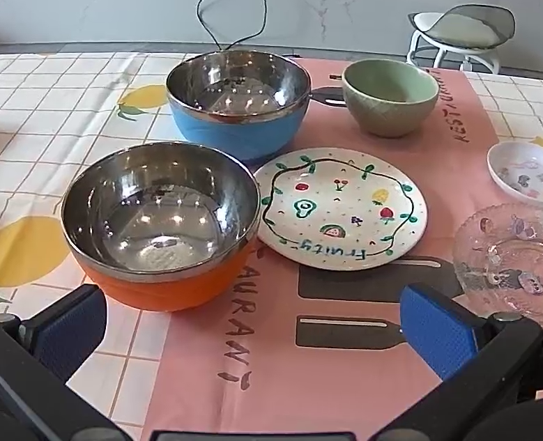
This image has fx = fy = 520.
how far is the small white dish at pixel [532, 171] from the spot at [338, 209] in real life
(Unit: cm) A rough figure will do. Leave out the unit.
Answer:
21
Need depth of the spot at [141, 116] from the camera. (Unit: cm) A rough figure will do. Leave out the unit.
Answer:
52
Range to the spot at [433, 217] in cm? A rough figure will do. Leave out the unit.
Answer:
42
